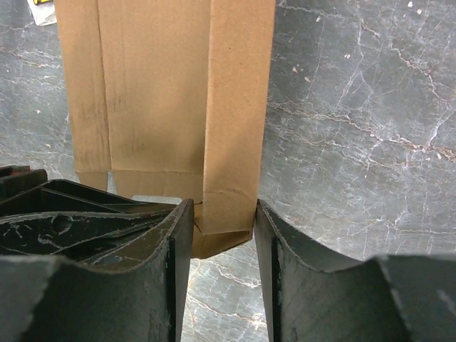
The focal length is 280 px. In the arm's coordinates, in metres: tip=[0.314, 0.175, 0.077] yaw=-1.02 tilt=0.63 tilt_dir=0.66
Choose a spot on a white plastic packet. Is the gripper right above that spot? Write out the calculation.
White plastic packet: pixel (43, 13)
Going straight down, the gripper lands at: (222, 205)
Gap right in the picture: about -0.125 m
Gap up in the picture: about 0.113 m
Picture right, in the arm's axes = (cos(yaw), sin(yaw)) = (cos(-1.02), sin(-1.02)) = (0.523, -0.852)
Picture up, in the arm's axes = (-sin(yaw), cos(yaw)) = (0.852, 0.523)
Move = gap right * picture right + gap up * picture up = -0.125 * (0.523, -0.852) + 0.113 * (0.852, 0.523) = (0.031, 0.166) m
Goal = tip + move = (0.314, 0.175) + (0.031, 0.166) = (0.345, 0.341) m
Distance to move = sqrt(0.031^2 + 0.166^2) = 0.169 m
Lined up (within 0.02 m)? 0.169 >= 0.02, so no
